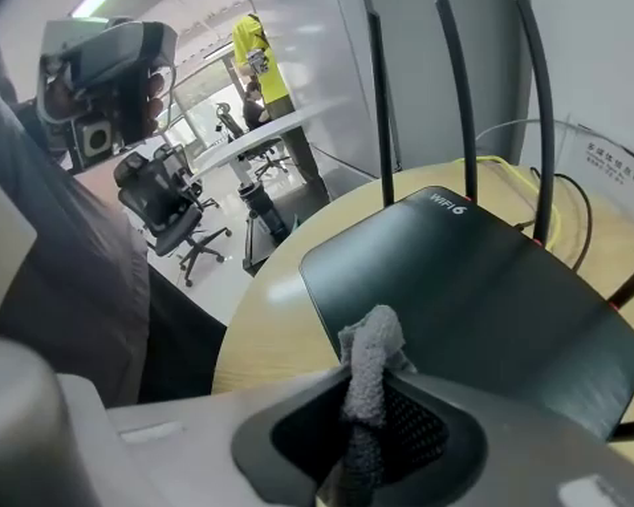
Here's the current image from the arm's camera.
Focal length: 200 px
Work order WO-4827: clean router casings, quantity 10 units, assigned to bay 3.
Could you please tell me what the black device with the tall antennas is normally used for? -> Providing a wireless internet connection
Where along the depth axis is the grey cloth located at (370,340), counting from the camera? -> I'd say 3.8 inches.
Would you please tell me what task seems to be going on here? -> Possibly wiping down a router with a cloth
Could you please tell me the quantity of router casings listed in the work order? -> The work order lists a quantity of 10 units.
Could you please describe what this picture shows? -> A gripper holds a grey cloth near a black router with upright antennas on a round wooden table, with a person holding a device close by and an office with chairs and someone in a yellow top behind.
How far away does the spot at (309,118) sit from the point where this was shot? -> The camera is 23.6 inches from the spot at (309,118).
